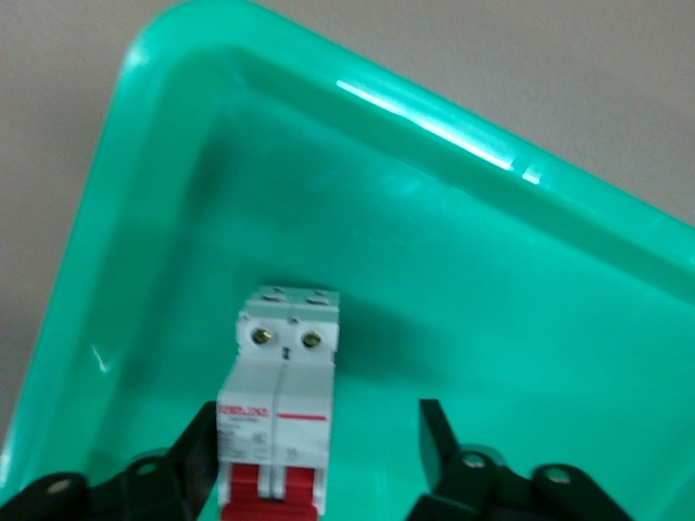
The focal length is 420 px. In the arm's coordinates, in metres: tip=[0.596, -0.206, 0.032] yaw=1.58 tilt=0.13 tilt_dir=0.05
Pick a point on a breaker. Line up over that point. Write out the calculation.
Breaker: pixel (278, 411)
Going straight down, the gripper lands at: (322, 415)
Gap right in the picture: about -0.012 m
Gap up in the picture: about 0.022 m
Picture right, in the arm's axes = (cos(yaw), sin(yaw)) = (cos(1.58), sin(1.58)) = (-0.009, 1.000)
Picture up, in the arm's axes = (-sin(yaw), cos(yaw)) = (-1.000, -0.009)
Move = gap right * picture right + gap up * picture up = -0.012 * (-0.009, 1.000) + 0.022 * (-1.000, -0.009) = (-0.022, -0.012) m
New position = tip + move = (0.596, -0.206) + (-0.022, -0.012) = (0.574, -0.218) m
Length of the move = sqrt((-0.022)^2 + (-0.012)^2) = 0.025 m
Already lined up (within 0.02 m)? 0.025 >= 0.02, so no
